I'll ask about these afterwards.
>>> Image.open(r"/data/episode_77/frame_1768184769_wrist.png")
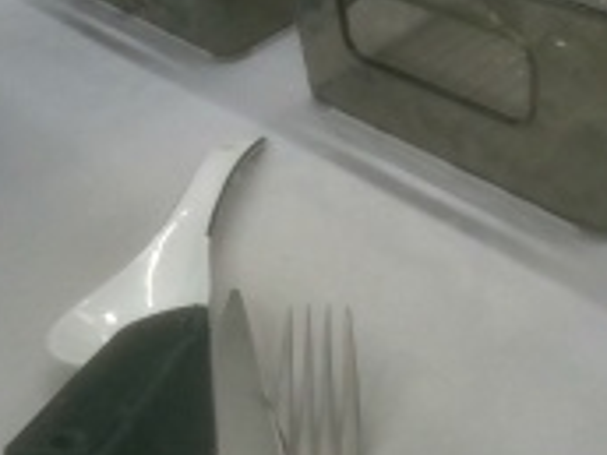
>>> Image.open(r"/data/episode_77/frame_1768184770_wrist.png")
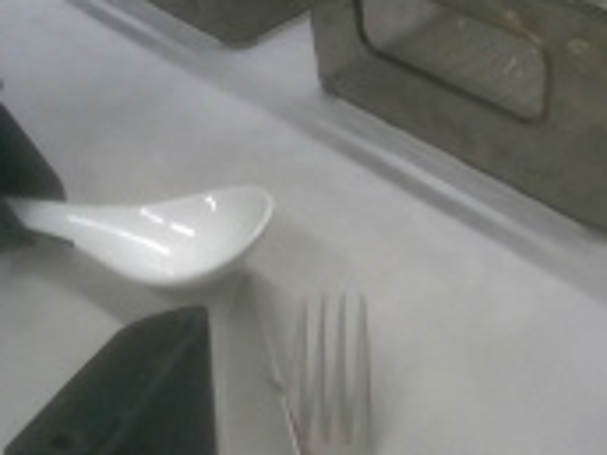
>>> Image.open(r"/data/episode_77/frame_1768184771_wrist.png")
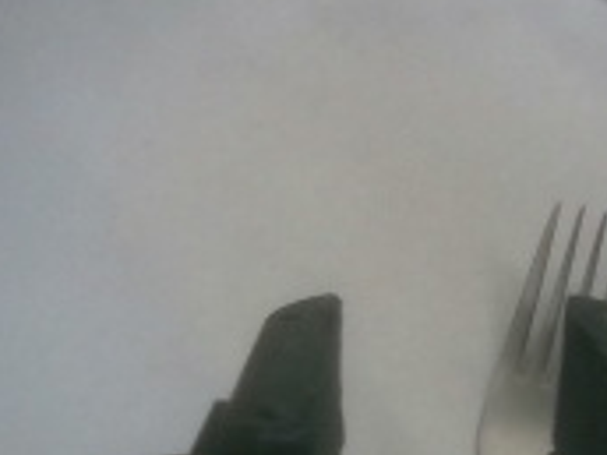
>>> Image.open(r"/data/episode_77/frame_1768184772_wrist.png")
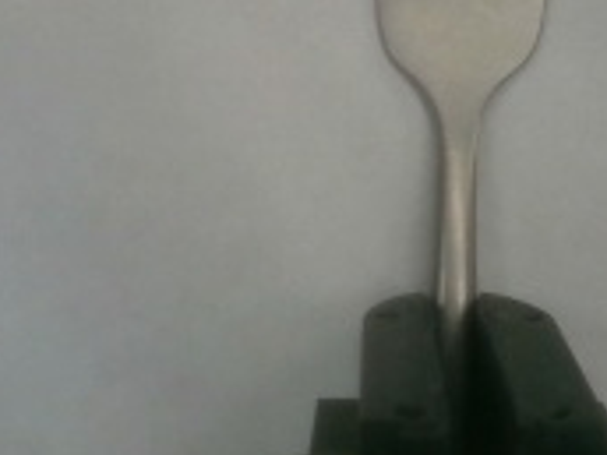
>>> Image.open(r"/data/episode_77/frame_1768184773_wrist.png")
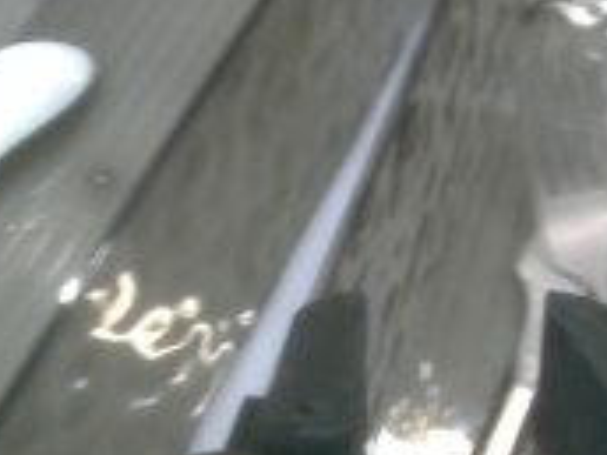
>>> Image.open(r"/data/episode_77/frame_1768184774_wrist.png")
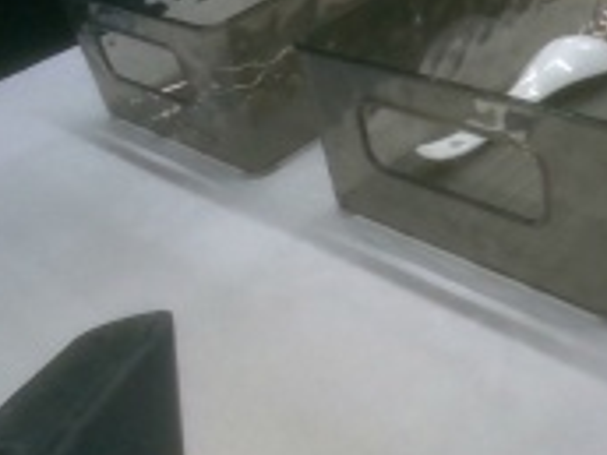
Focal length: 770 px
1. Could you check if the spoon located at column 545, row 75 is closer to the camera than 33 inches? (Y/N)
Y
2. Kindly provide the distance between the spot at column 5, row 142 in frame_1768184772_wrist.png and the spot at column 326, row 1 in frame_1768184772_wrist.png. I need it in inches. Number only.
2
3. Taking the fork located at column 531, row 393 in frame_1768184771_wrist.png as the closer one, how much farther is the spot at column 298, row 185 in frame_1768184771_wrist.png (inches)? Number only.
2
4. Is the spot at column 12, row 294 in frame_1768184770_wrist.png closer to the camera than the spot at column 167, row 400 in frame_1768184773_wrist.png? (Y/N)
N
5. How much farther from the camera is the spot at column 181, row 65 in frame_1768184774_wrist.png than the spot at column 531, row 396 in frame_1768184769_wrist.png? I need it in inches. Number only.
7
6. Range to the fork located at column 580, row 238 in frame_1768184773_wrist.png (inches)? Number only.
8
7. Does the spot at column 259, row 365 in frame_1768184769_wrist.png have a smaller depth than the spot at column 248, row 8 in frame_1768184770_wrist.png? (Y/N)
Y
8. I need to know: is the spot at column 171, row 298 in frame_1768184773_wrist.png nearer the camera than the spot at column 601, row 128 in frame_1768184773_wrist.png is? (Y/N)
Y
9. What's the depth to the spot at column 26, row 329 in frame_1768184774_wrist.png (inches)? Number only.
13
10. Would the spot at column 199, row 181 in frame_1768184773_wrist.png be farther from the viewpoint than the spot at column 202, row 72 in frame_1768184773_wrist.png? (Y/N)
N
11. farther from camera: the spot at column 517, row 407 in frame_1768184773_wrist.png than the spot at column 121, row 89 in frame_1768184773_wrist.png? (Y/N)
N
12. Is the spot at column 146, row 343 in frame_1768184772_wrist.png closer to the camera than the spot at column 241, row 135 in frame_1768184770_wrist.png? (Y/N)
Y
